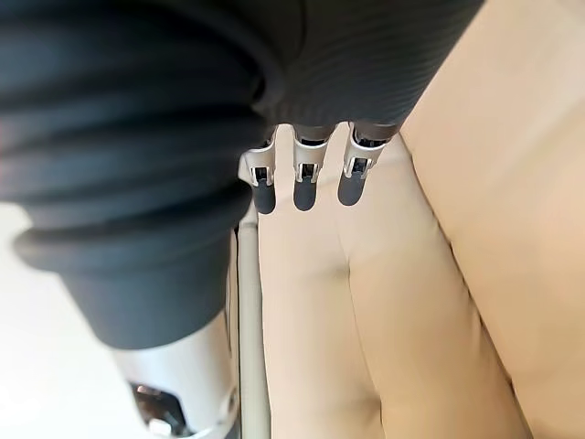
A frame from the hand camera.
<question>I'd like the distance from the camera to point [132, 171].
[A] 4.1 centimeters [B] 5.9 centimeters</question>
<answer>[A] 4.1 centimeters</answer>
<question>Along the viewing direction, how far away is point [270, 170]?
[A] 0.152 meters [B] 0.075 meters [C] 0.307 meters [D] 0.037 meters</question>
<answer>[A] 0.152 meters</answer>
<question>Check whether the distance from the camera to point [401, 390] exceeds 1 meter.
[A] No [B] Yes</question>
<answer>[A] No</answer>
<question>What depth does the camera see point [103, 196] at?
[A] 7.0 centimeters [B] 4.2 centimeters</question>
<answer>[B] 4.2 centimeters</answer>
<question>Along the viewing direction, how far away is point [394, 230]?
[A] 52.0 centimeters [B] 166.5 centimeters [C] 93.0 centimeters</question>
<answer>[A] 52.0 centimeters</answer>
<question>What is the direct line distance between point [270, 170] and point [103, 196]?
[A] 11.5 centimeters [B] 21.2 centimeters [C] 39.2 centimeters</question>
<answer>[A] 11.5 centimeters</answer>
